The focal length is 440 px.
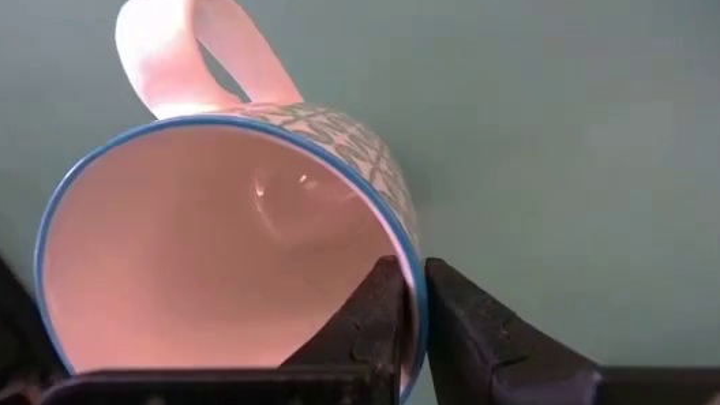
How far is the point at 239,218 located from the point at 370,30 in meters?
0.10

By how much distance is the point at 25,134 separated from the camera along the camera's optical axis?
22.1cm

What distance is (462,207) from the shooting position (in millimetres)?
207

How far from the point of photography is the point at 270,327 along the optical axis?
136mm

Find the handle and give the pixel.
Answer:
(192, 37)

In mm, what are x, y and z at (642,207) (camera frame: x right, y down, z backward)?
(130, 2, -198)

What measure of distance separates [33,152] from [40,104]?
0.083 feet

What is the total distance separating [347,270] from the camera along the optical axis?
145mm

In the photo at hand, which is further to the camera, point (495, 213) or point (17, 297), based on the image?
point (17, 297)

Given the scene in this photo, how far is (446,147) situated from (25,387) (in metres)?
0.25

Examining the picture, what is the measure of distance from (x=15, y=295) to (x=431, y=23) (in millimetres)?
260

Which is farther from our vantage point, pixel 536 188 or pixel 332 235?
pixel 536 188

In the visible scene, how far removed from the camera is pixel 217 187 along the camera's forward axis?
0.435ft

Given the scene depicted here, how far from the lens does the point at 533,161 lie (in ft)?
0.65

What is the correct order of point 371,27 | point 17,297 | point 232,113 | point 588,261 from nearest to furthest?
point 232,113
point 371,27
point 588,261
point 17,297

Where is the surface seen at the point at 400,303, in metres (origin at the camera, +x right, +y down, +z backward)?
(0.007, 0.018, -0.079)

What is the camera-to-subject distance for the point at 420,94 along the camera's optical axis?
193mm

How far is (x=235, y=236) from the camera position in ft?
0.46
